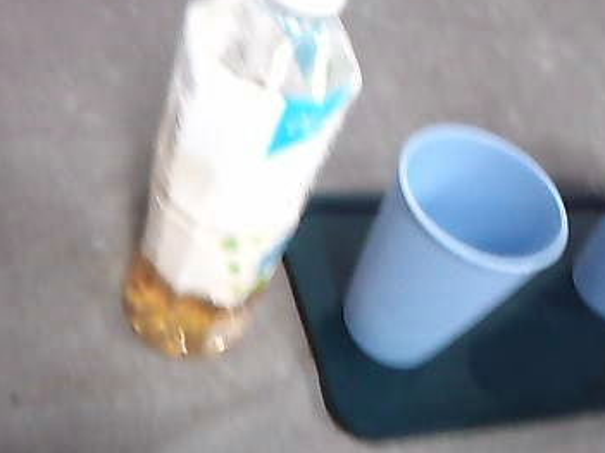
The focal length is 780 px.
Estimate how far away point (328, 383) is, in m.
0.396
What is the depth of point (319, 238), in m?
0.449
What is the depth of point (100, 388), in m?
0.364
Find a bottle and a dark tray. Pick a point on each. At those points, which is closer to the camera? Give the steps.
Bottle: pixel (266, 78), depth: about 25.2 cm
Dark tray: pixel (542, 359), depth: about 44.9 cm
Depths: 25.2 < 44.9
Closer to the camera: bottle
